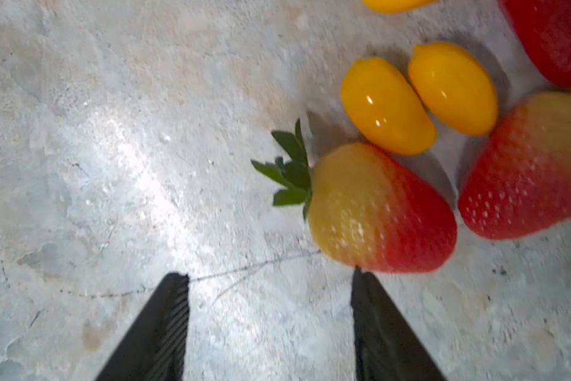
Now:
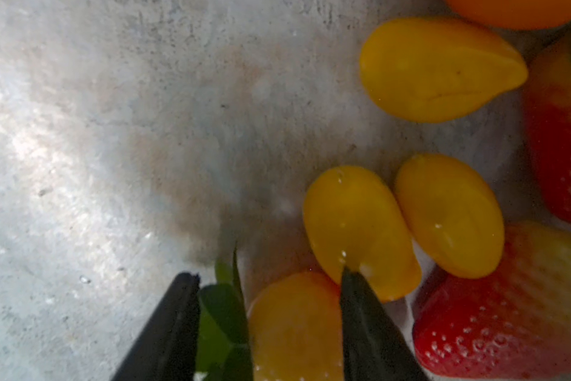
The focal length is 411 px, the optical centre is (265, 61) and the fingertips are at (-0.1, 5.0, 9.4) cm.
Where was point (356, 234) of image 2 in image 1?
[381, 106]
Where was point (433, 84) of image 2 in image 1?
out of view
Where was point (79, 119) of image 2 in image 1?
[199, 53]
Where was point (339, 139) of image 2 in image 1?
[362, 50]
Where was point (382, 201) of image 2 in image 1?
[390, 75]
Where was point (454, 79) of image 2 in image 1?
out of view
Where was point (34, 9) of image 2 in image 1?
out of view
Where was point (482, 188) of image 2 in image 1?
[468, 60]
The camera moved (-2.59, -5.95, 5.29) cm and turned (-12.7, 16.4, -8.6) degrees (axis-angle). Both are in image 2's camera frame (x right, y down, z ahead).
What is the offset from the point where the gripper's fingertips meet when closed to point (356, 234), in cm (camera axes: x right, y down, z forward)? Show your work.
Match in image 1: (381, 106)
Lens distortion: small
Corrected for the turn = (381, 106) rotated by (12.7, -16.4, 8.6) degrees = (259, 22)
Shift in y = 22 − 234 = -212 px
Pixels from centre = 22 − 61 = -39 px
Depth = (focal length × move down − pixels from centre × move ahead) ÷ shift = (411 × (-5.95) − (-39) × 5.29) ÷ (-212) = (-2445.45 − (-206.31)) ÷ (-212) = -2239.14 ÷ (-212) = 10.6 cm
Right of the camera ≈ 2.3 cm
Down from the camera ≈ 4.2 cm
From the fingertips = (right, down, depth) − fingertips = (2.3, 4.2, 10.6) − (-0.1, 5.0, 9.4) = (2.4, -0.8, 1.2) cm
If I closed now, would that point be between the fingertips? maybe
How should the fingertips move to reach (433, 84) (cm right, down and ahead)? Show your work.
Match in image 1: out of view, so can't triangulate
Depth ≈ 9.0 cm
Right of the camera = (x − centre x) × depth ÷ focal length = (433 − 265) × 9.0 ÷ 411 = 3.7 cm
Down from the camera = (y − centre y) × depth ÷ focal length = (84 − 61) × 9.0 ÷ 411 = 0.5 cm
From the fingertips = (right, down, depth) − fingertips = (3.7, 0.5, 9.0) − (-0.1, 5.0, 9.4) = (3.8, -4.5, -0.4) cm
If I closed now, would that point be between the fingertips? no
